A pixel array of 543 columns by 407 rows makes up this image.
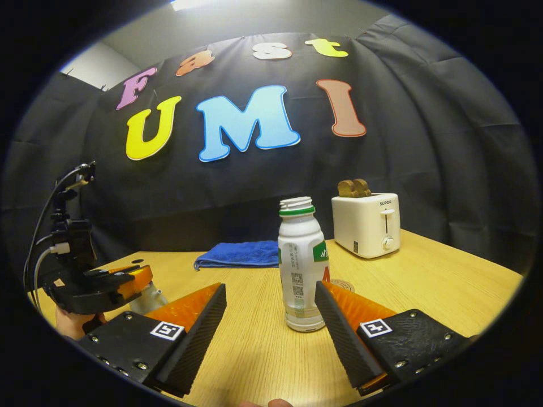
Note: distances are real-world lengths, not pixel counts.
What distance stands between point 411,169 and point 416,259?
44.6 cm

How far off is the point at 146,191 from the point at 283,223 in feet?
2.215

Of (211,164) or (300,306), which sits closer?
(300,306)

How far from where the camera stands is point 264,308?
0.254m

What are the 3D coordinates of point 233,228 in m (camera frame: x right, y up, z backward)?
(-0.133, -0.097, -0.614)

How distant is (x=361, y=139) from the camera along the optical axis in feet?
1.854

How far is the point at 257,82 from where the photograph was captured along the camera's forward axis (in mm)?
561

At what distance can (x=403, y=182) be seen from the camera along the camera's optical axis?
55.8cm

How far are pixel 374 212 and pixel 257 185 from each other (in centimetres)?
37.1

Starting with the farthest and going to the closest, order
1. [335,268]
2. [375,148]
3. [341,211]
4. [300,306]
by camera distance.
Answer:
[375,148] > [341,211] > [335,268] > [300,306]

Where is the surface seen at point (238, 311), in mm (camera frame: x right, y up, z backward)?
(-55, -207, -251)

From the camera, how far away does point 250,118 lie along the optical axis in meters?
0.565

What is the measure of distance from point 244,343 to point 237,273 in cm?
25.4

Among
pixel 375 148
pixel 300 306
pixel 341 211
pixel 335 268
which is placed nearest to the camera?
pixel 300 306

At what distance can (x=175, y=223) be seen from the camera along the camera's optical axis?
618mm

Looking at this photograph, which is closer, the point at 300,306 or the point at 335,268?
the point at 300,306

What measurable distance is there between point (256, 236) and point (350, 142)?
0.507 m

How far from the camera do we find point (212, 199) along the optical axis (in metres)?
0.599

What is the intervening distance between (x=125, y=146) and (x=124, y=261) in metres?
0.575

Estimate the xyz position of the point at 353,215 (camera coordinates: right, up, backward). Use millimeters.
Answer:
(200, -31, -409)

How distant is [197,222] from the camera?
2.016 ft

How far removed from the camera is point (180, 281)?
1.205 feet

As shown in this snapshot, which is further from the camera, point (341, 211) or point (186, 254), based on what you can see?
point (186, 254)
